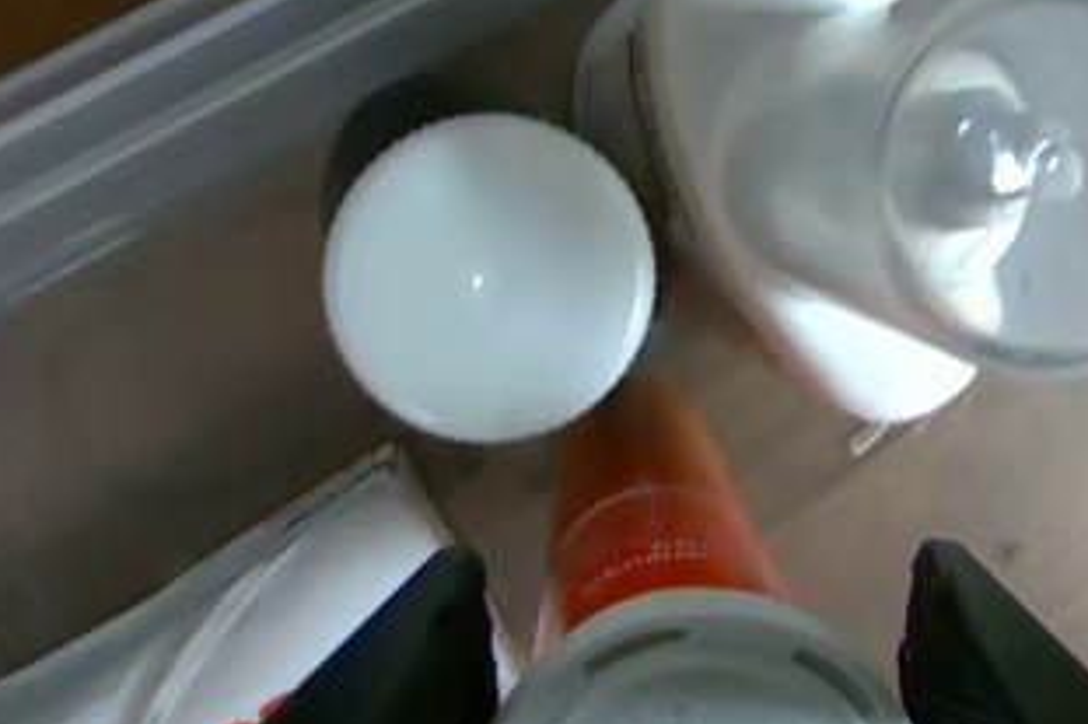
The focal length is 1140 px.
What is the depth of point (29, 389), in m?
0.201
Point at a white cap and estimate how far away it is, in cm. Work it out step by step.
Position in the image: (484, 239)
Edges: (371, 396), (604, 163)
Apparent span = √((604 - 371)² + (396 - 163)²) = 330 px
Real span ≈ 2.9 cm
Distance from the camera = focal length × real span / apparent span = 1140 × 2.9 / 330 = 10.0 cm
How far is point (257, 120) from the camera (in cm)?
20.4
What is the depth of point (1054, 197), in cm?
8.4
